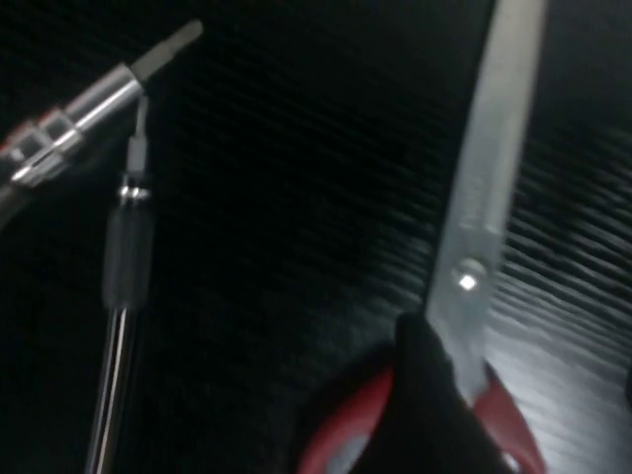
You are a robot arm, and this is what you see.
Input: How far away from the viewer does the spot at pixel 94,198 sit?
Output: roughly 13 cm
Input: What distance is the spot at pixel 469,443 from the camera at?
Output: roughly 7 cm
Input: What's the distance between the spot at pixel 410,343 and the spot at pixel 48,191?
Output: roughly 8 cm
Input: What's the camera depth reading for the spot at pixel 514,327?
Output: roughly 14 cm
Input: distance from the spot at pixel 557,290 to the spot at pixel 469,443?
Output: roughly 7 cm
